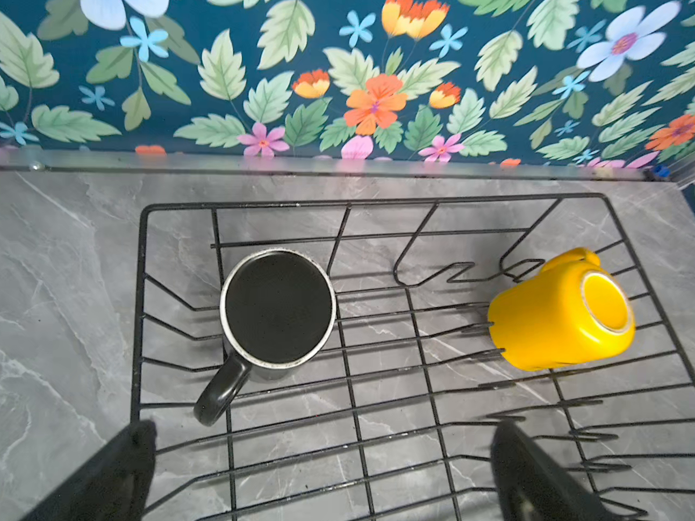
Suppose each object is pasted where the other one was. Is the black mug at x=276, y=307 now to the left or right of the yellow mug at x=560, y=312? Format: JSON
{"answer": "right"}

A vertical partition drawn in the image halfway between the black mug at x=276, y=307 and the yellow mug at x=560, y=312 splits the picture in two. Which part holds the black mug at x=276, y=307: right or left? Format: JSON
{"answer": "left"}

